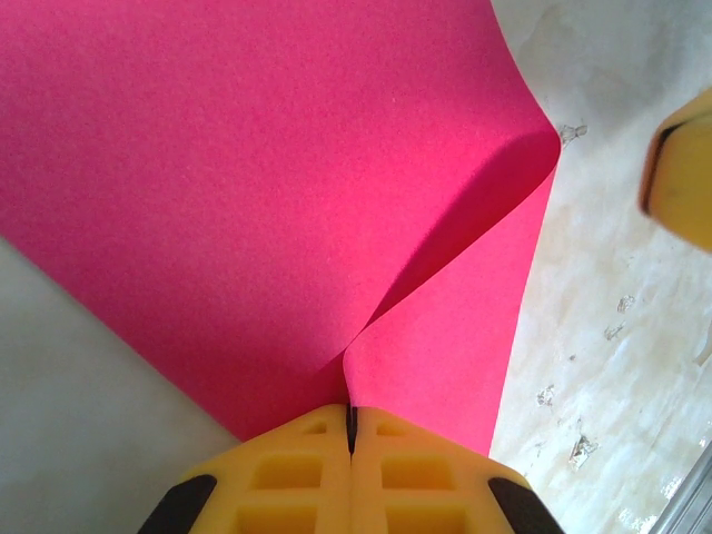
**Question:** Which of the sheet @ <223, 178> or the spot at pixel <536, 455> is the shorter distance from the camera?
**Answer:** sheet @ <223, 178>

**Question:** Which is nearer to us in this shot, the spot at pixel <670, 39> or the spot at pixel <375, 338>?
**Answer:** spot at pixel <375, 338>

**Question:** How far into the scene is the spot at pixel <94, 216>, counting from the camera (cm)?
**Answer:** 6.1

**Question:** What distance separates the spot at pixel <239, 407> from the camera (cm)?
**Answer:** 8.0

